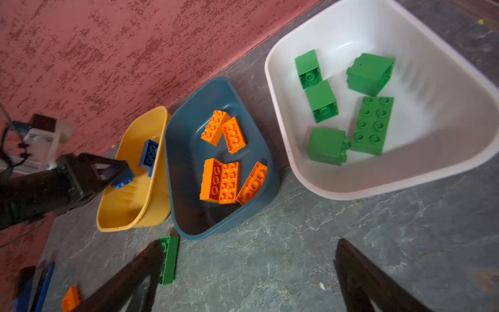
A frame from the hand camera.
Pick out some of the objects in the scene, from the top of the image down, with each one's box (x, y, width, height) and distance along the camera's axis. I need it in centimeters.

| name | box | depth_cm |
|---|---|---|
| white plastic bin | [265, 0, 234, 200] | 18.0 |
| green toy brick | [295, 50, 27, 39] | 27.1 |
| green toy brick | [346, 53, 49, 43] | 21.7 |
| blue plastic bin | [164, 78, 115, 162] | 35.8 |
| green toy brick | [305, 80, 33, 43] | 23.5 |
| green toy brick | [351, 97, 43, 58] | 20.5 |
| yellow plastic bin | [96, 107, 74, 125] | 34.5 |
| orange toy brick | [201, 110, 30, 36] | 34.0 |
| orange toy brick | [222, 117, 24, 37] | 31.6 |
| green toy brick | [306, 128, 44, 38] | 20.7 |
| orange toy brick | [200, 158, 22, 45] | 28.3 |
| orange toy brick | [236, 162, 31, 43] | 26.3 |
| orange toy brick | [219, 162, 22, 42] | 28.1 |
| orange toy brick | [62, 287, 18, 25] | 37.5 |

